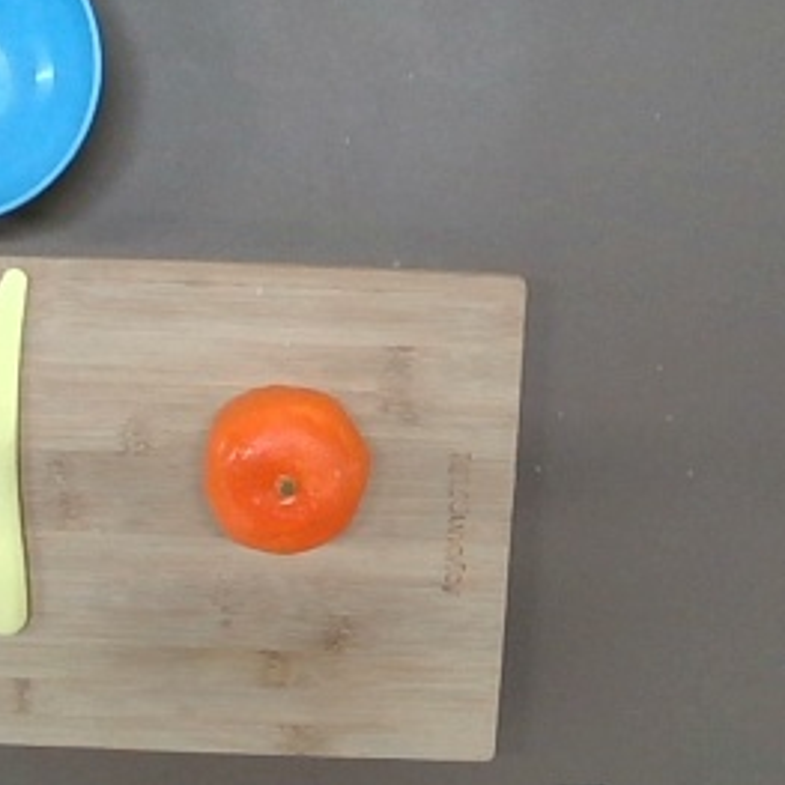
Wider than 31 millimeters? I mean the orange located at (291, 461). yes
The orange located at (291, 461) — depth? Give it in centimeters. 48.8 centimeters
